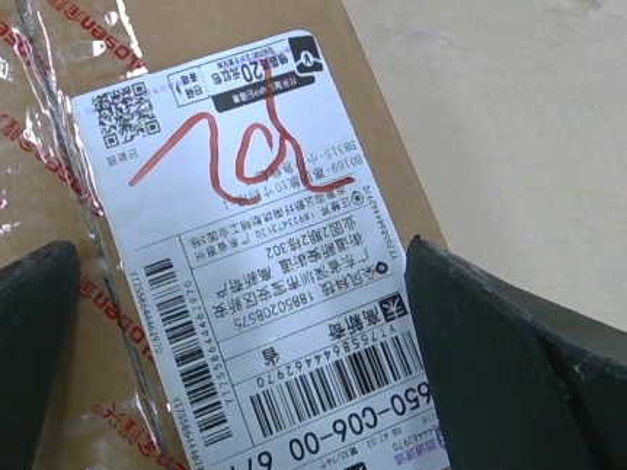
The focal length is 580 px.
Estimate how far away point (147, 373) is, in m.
0.15
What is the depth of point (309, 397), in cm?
15.0
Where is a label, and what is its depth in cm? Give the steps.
Location: (262, 253)
Edge pixels: (146, 328), (399, 242)
Apparent size = sqrt((399 - 146)^2 + (328 - 242)^2) = 267 px
Real size ≈ 7.4 cm
Depth = focal length * real size / apparent size = 580 * 7.4 / 267 = 16.1 cm
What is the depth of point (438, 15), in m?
0.39
